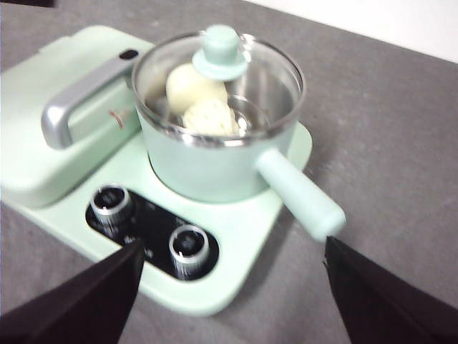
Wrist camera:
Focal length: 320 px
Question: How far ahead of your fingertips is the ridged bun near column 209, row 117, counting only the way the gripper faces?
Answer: Around 7.5 in to go.

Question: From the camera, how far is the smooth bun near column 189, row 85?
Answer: Depth: 12.7 in.

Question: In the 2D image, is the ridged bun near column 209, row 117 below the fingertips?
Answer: No.

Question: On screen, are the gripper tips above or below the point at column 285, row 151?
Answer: In the photo, the gripper tips are below the point at column 285, row 151.

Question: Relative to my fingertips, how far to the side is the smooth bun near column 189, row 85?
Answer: Best guess: 1.8 in to the left.

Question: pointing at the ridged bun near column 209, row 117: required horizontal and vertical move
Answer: Approximately 0.9 in to the left and 0.4 in up.

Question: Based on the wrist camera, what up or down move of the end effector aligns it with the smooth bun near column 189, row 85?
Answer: You need 1.4 in up.

